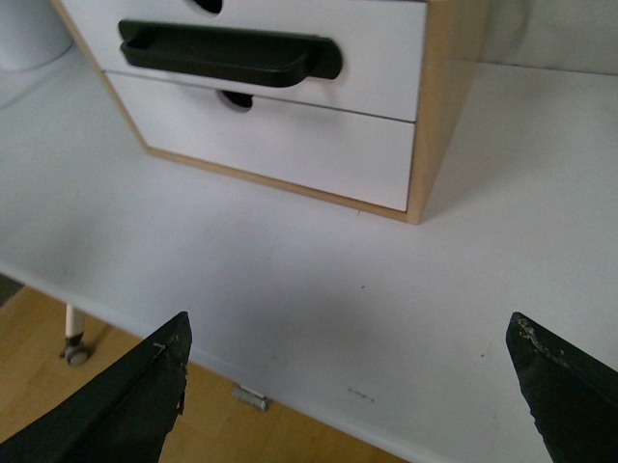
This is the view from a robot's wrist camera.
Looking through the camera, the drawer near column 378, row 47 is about 0.235m away.
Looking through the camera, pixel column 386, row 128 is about 0.282m away.
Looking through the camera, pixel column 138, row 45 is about 0.302m away.
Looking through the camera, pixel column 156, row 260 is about 0.382m away.
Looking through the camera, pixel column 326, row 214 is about 0.385m away.
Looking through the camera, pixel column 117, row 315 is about 0.350m away.
